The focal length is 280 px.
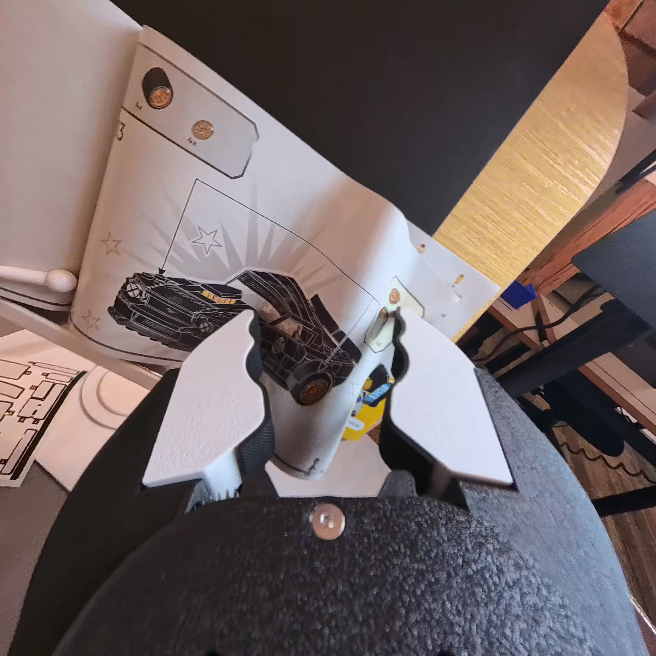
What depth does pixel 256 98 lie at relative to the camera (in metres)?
0.108

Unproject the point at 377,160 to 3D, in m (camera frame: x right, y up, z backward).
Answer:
(0.020, 0.069, -0.114)

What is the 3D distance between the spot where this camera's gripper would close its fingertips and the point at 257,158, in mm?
74

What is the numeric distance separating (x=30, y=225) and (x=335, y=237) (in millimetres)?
131

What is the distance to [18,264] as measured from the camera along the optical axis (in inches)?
4.87

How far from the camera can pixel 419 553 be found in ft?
0.149

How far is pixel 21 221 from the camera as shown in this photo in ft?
0.384

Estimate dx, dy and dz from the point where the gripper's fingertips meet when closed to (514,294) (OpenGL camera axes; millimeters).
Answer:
(906, 157, -1195)

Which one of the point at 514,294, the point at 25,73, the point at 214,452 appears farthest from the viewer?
the point at 514,294

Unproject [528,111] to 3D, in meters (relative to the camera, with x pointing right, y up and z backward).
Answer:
(0.078, 0.084, -0.107)

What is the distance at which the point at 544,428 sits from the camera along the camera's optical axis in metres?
1.739

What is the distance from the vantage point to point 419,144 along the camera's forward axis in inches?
4.40

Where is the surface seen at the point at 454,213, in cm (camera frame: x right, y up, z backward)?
(5.6, 5.1, -12.2)

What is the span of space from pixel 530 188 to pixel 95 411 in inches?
13.79

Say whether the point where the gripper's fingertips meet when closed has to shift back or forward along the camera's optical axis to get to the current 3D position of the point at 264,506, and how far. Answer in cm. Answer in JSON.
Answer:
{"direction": "back", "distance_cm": 9.3}

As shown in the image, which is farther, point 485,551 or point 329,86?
point 329,86

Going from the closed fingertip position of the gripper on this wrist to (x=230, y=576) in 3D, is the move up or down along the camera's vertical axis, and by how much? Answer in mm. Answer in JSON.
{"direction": "down", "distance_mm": 47}

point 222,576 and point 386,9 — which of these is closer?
point 222,576

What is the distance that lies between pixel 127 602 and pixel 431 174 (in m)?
0.148

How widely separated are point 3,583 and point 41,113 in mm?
270

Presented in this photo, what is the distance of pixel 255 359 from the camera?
103mm

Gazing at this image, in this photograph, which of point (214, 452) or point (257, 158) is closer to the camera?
point (214, 452)

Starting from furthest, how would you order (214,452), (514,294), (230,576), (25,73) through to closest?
(514,294) > (25,73) > (214,452) > (230,576)

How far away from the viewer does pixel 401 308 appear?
12.6 centimetres

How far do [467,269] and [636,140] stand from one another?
583.0cm

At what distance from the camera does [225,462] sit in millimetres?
64

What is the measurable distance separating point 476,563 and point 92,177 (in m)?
0.172
